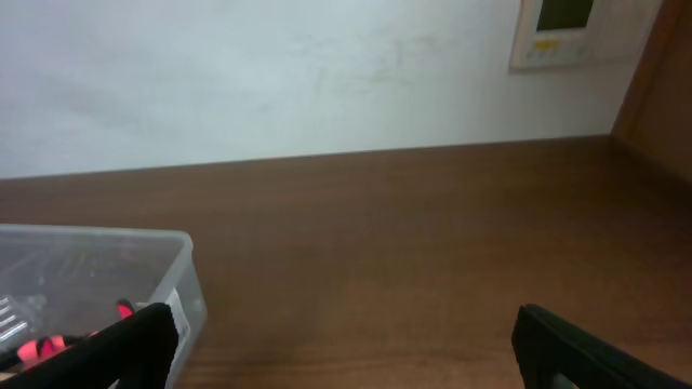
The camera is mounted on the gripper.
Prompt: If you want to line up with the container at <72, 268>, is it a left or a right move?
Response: left

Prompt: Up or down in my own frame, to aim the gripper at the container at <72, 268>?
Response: Down.

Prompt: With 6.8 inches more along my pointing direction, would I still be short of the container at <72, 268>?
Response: Yes.

